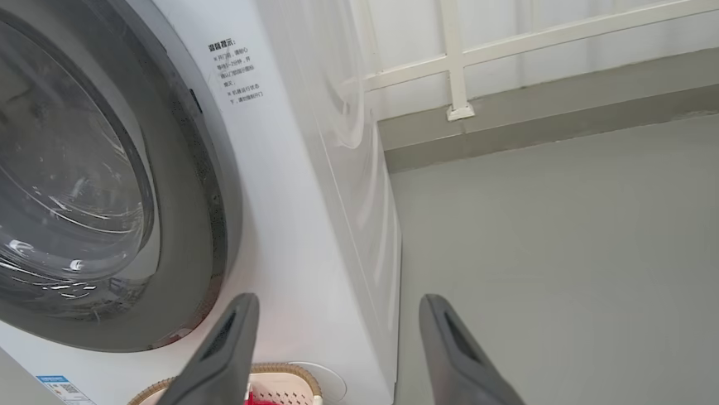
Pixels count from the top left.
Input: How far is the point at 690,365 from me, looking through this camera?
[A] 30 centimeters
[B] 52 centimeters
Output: B
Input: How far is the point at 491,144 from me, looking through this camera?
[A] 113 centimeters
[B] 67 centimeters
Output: A
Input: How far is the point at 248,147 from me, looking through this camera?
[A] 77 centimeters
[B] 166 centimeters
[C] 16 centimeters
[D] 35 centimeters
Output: D
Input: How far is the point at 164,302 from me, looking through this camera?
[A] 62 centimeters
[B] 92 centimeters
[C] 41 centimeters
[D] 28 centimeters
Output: C
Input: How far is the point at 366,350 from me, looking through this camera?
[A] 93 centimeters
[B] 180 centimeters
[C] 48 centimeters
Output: C
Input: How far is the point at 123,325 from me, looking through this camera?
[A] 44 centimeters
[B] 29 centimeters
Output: A
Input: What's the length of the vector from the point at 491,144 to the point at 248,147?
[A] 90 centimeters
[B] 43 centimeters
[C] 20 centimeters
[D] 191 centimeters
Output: A
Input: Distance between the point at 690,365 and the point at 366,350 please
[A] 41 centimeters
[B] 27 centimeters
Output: A
